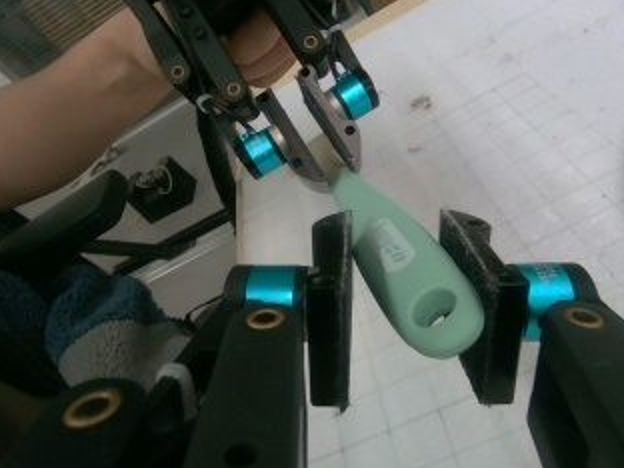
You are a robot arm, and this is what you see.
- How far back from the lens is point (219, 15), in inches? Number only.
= 7.3
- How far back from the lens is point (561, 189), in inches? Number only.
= 8.8
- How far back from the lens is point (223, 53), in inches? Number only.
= 6.5
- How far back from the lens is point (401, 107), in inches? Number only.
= 13.8
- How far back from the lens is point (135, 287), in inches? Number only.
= 15.5
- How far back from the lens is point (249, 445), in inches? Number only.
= 1.9
